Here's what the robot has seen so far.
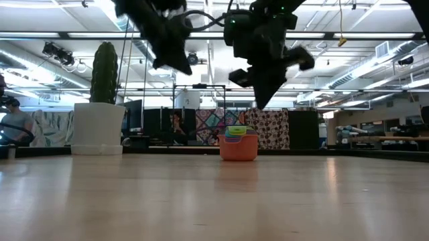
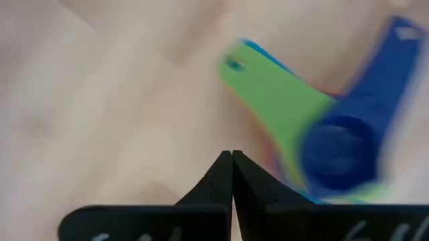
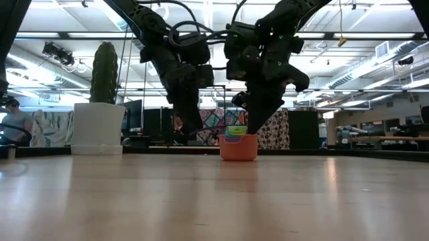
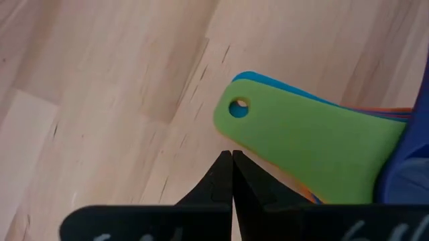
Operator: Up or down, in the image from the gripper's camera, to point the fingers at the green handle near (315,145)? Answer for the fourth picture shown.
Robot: up
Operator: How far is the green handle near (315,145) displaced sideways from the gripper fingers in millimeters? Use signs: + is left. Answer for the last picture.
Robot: -35
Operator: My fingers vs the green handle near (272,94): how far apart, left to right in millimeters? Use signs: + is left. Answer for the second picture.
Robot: -29
